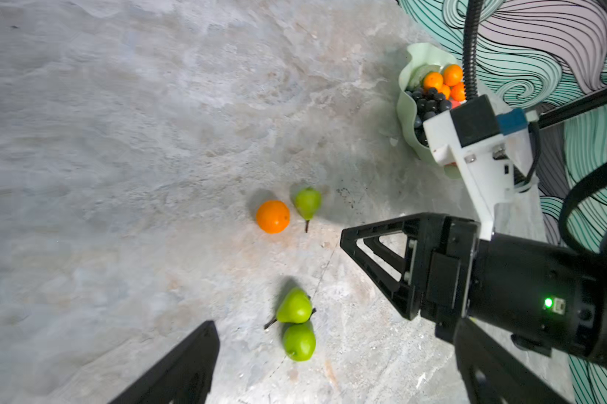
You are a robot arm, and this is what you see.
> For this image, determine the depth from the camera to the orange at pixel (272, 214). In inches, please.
9.4 inches or so.
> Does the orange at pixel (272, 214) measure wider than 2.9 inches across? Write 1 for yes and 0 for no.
0
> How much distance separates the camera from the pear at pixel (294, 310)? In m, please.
I'd say 0.232 meters.
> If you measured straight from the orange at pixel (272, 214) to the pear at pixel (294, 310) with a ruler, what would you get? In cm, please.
About 8.7 centimeters apart.
